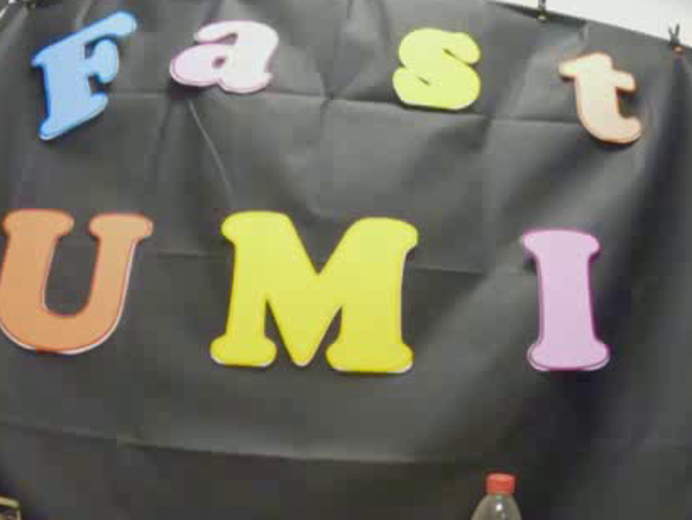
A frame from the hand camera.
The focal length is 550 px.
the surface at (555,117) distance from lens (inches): 43.1
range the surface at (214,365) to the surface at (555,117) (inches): 35.6
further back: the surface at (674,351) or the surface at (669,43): surface at (669,43)
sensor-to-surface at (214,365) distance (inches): 36.2
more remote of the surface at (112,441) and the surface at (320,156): surface at (320,156)
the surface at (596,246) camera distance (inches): 39.3
